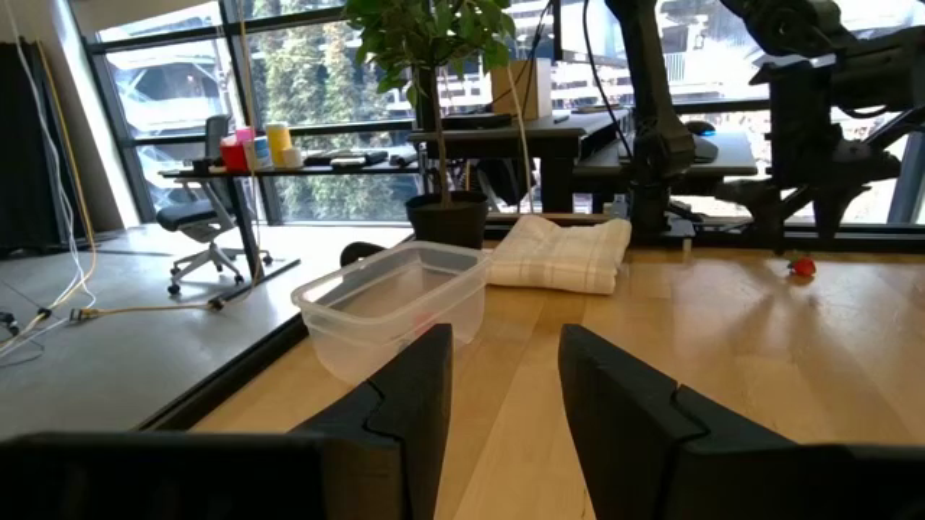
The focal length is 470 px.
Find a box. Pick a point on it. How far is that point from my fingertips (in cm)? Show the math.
Where the fingertips would meet: at (510, 345), depth ≈ 11.0 cm
Box: at (406, 276), depth ≈ 52.0 cm
Ahead = object depth − fingertip depth = 52.0 − 11.0 = 41.0 cm
Right of the fingertips ≈ -7.6 cm
Down from the fingertips ≈ -0.5 cm
Straight-line distance = √(ahead² + right² + down²) = √(41.0² + (-7.6)² + (-0.5)²) = 41.7 cm
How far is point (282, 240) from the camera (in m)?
3.711
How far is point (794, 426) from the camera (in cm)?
33.6
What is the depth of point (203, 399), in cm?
40.0
